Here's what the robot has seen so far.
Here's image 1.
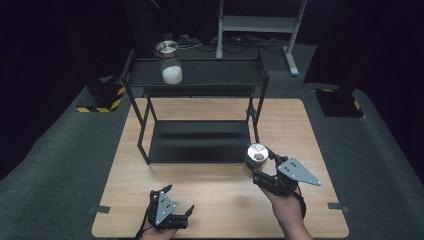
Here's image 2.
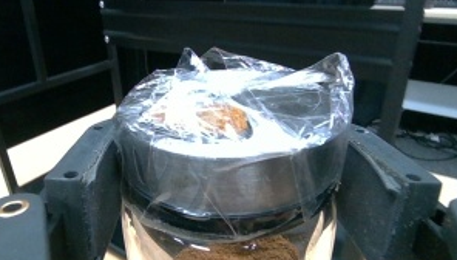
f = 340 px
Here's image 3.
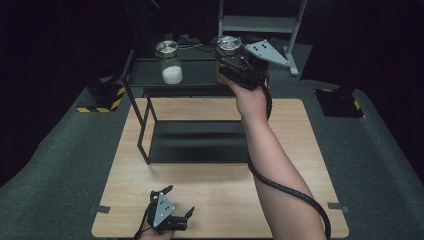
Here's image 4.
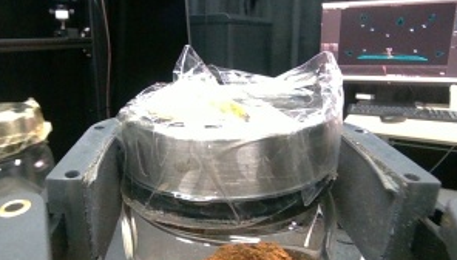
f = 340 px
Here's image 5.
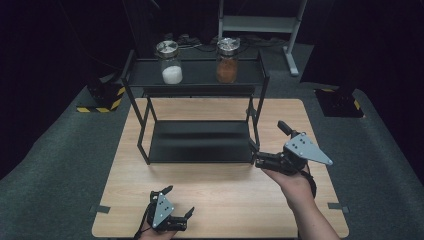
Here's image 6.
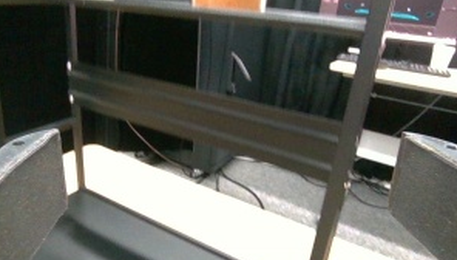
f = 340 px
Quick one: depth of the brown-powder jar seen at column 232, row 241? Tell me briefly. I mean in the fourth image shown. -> About 75 millimeters from the camera.
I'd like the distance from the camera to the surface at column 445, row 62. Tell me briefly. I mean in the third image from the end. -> It's roughly 1659 millimeters from the lens.
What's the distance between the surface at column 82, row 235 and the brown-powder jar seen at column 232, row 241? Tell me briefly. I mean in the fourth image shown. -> I get 32 millimeters.
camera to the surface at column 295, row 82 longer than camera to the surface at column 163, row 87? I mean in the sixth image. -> Yes.
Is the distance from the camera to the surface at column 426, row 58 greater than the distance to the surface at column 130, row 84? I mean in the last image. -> Yes.
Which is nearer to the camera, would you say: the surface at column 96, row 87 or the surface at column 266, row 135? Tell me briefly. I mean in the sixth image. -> Going with the surface at column 266, row 135.
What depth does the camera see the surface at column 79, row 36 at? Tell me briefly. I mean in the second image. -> Its depth is about 1341 millimeters.
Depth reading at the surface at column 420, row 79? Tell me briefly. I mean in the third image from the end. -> Close to 1715 millimeters.
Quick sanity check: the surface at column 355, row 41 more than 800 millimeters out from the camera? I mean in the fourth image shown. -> Yes.
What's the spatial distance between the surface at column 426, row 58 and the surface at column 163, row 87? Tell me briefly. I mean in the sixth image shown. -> 1882 millimeters or so.
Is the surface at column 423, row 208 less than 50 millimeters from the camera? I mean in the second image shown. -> No.
